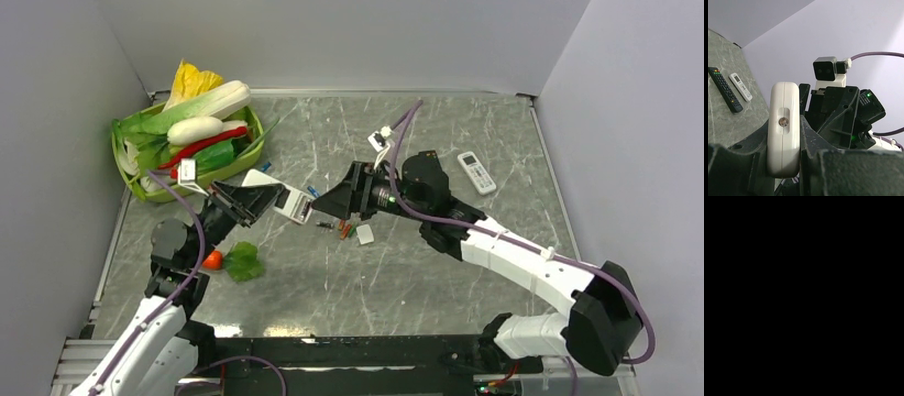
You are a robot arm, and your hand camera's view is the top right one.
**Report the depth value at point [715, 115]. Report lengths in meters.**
0.466 meters

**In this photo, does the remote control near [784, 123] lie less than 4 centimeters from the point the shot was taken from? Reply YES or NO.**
NO

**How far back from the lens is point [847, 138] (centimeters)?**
24.1 centimeters

